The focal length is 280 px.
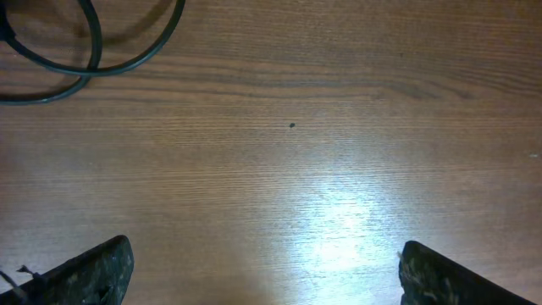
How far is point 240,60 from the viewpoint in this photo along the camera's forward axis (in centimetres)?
22.6

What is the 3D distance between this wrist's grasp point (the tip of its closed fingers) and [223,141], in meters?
0.159

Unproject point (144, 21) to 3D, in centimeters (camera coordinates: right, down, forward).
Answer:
(-9.5, -9.9, 20.8)

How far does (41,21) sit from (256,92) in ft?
0.541

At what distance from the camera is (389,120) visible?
26.2cm

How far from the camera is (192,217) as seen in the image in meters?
0.258

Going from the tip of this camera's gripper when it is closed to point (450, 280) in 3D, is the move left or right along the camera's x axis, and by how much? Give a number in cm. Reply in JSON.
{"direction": "right", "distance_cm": 4.7}

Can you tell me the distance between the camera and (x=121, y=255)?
0.088m

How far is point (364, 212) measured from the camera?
0.286 meters

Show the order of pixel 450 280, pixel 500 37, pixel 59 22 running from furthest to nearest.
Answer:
pixel 500 37 > pixel 59 22 > pixel 450 280

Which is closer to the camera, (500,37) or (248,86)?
(248,86)

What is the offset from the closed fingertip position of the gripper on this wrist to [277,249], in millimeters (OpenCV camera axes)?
(9, 65, 188)

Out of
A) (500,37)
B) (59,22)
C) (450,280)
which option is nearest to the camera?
(450,280)

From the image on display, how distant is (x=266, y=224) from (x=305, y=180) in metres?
0.059

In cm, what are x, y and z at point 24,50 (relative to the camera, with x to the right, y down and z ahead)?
(-17.9, -7.4, 20.0)

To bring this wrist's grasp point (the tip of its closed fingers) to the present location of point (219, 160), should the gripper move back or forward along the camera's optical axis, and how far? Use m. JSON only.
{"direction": "forward", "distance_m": 0.152}

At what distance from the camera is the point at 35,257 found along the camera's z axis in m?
0.247

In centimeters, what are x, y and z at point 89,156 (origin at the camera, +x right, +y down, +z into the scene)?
(-15.1, 0.4, 22.9)

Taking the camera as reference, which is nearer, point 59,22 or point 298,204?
point 59,22

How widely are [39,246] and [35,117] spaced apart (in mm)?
117

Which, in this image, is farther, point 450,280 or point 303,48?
point 303,48

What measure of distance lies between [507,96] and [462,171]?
86 millimetres

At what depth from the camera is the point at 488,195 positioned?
30.5 centimetres

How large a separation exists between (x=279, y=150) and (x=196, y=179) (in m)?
0.079

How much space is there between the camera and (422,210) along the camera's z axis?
0.973 ft

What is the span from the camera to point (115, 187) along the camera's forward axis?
240 mm

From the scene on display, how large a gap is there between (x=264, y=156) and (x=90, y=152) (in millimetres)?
148
